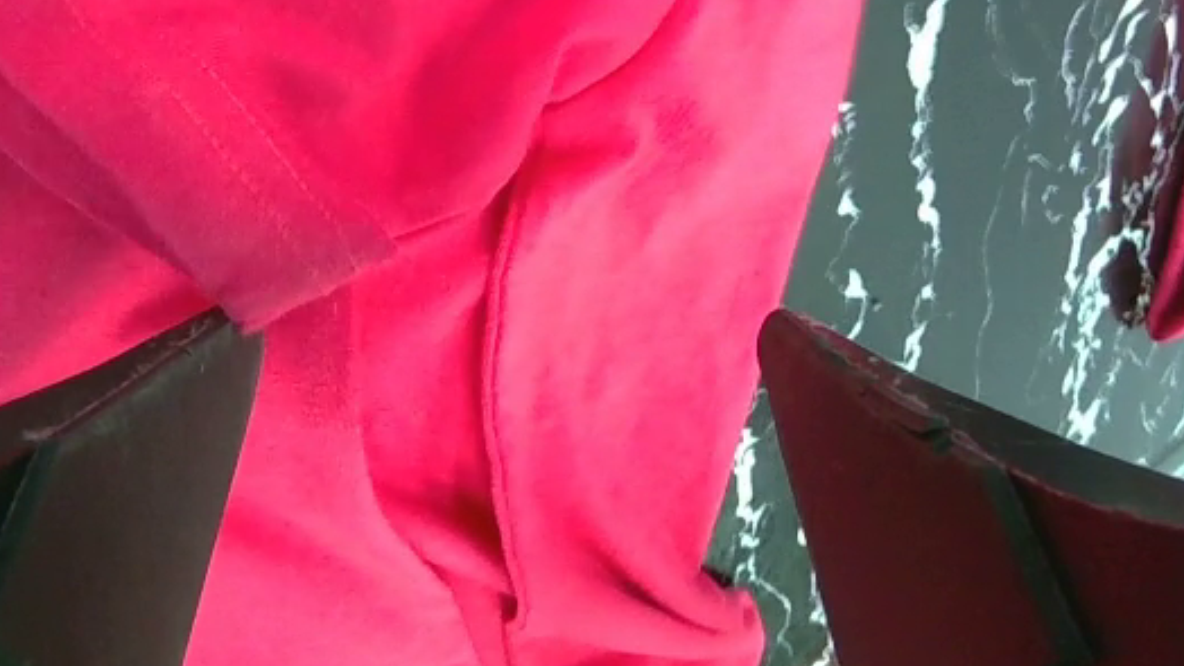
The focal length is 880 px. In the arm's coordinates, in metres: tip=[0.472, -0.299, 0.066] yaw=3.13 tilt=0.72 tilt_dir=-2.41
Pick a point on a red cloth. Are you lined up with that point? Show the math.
Red cloth: at (394, 12)
Spot straight below the gripper: (418, 250)
Gap right in the image ≈ -0.002 m
Gap up in the image ≈ 0.047 m
Image right, in the arm's axes = (cos(yaw), sin(yaw)) = (cos(3.13), sin(3.13)) = (-1.000, 0.012)
Image up, in the arm's axes = (-sin(yaw), cos(yaw)) = (-0.012, -1.000)
Move = gap right × image right + gap up × image up = -0.002 × (-1.000, 0.012) + 0.047 × (-0.012, -1.000) = (0.001, -0.047) m
Goal = tip + move = (0.472, -0.299) + (0.001, -0.047) = (0.473, -0.346) m
Length of the move = √(0.001² + (-0.047)²) = 0.047 m
Lined up (within 0.02 m)? 0.047 ≥ 0.02, so no
